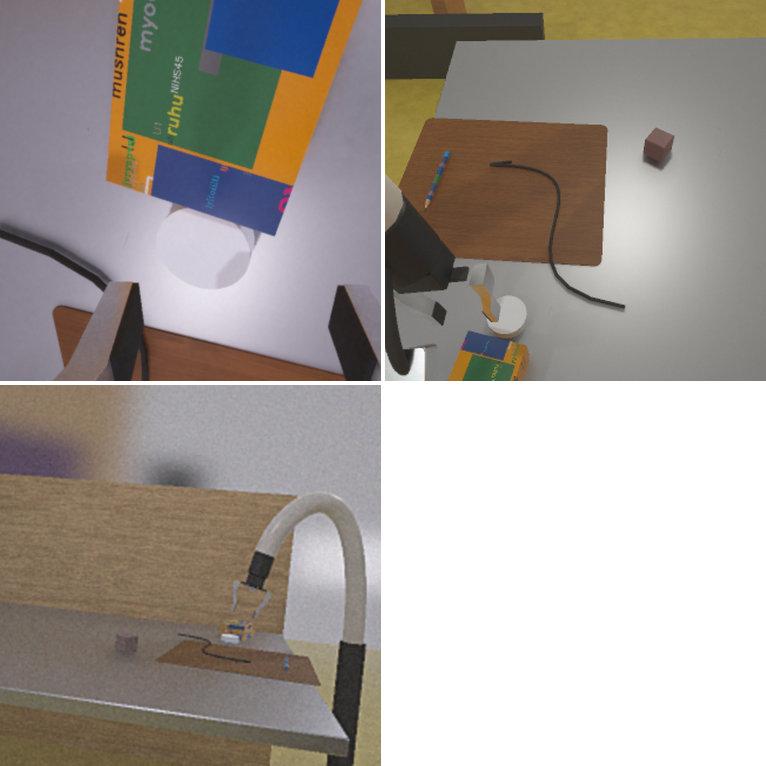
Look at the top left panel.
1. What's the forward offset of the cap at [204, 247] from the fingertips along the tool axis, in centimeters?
~7.6 cm.
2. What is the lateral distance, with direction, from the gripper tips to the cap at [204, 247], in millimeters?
14 mm to the left.
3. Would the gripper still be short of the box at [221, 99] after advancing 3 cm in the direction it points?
Yes.
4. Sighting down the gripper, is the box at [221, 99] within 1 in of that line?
No.
